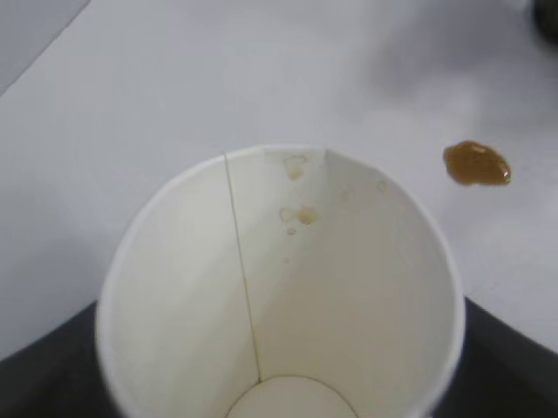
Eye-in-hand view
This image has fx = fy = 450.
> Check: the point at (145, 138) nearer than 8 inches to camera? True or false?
False
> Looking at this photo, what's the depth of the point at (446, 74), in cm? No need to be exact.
I'd estimate 30 centimeters.
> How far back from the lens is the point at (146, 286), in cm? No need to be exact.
It's 11 centimeters away.
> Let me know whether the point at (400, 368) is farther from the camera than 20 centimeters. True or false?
False
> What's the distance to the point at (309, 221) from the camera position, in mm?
I'd say 142 millimeters.
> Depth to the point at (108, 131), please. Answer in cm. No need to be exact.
Approximately 30 centimeters.
